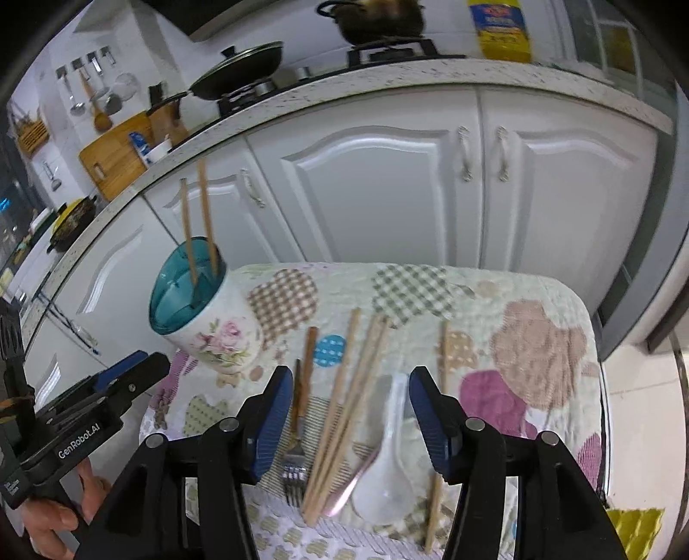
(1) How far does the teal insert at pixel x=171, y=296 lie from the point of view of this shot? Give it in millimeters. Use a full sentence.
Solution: From the viewpoint of this photo, the teal insert at pixel x=171, y=296 is 288 mm away.
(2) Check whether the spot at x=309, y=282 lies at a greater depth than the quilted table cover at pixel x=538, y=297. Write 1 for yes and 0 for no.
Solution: 1
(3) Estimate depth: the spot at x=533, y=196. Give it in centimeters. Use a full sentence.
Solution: Along the camera's viewing axis, the spot at x=533, y=196 is 38.9 cm out.
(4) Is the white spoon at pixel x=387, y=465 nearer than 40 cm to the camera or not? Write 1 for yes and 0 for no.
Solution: 1
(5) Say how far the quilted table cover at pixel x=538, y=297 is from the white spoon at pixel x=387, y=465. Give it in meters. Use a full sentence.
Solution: The white spoon at pixel x=387, y=465 lies at a distance from the quilted table cover at pixel x=538, y=297 of about 0.248 m.
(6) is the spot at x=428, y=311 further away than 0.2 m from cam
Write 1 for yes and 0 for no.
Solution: 1
